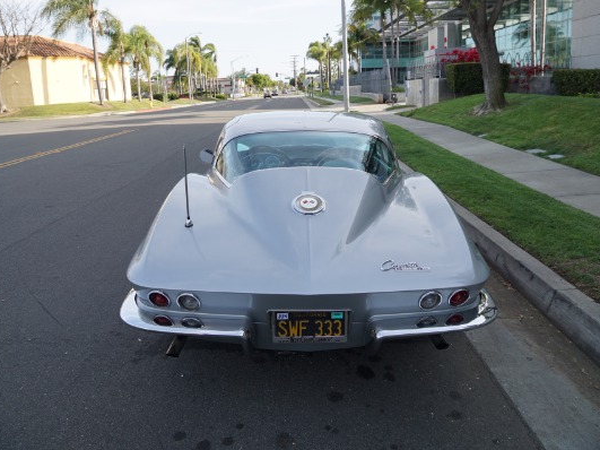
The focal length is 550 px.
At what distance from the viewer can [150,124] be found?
2461 cm

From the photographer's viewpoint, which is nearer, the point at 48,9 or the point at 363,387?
the point at 363,387

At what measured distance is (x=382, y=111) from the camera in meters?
27.8

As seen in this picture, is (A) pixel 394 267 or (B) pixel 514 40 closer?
(A) pixel 394 267

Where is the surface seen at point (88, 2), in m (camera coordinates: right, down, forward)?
(-19.12, -20.09, 49.60)

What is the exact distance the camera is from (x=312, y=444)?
2.66m

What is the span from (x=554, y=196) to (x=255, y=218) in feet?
17.3

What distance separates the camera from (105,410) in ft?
9.66

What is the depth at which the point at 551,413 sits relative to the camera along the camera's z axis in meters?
2.89

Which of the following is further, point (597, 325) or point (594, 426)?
point (597, 325)

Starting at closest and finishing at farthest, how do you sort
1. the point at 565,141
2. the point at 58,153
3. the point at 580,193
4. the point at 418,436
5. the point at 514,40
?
the point at 418,436, the point at 580,193, the point at 565,141, the point at 58,153, the point at 514,40

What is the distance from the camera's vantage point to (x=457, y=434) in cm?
272

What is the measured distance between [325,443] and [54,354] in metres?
1.96

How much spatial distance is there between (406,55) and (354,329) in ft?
229

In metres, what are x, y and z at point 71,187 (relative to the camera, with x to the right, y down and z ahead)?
(-3.82, -0.63, 9.18)

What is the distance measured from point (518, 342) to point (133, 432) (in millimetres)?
2493

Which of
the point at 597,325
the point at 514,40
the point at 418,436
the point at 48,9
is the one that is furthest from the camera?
the point at 48,9

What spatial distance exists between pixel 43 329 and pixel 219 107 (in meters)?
45.2

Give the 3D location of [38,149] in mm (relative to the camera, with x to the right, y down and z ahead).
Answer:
(-6973, -2008, 14659)

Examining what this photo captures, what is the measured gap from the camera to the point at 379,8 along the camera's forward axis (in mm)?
35693

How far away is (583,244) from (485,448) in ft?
9.39

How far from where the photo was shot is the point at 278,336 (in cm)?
279

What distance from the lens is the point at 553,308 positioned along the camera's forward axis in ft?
12.8
